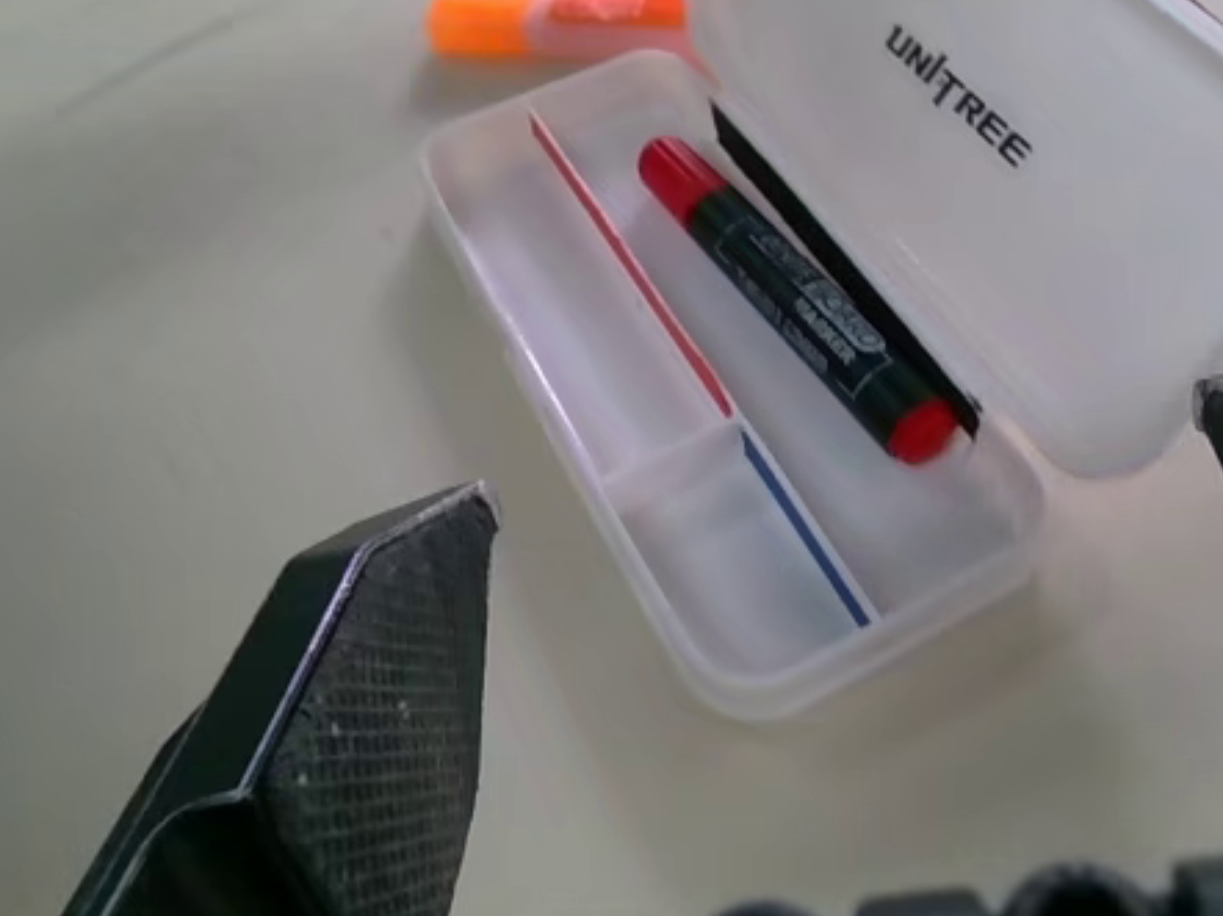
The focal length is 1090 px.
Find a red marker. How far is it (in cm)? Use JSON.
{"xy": [884, 391], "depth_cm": 25.1}
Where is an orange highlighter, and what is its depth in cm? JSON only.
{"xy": [482, 15], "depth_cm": 34.6}
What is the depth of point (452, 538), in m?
0.09
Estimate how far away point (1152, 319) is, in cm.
22.0
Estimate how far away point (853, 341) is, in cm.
25.9
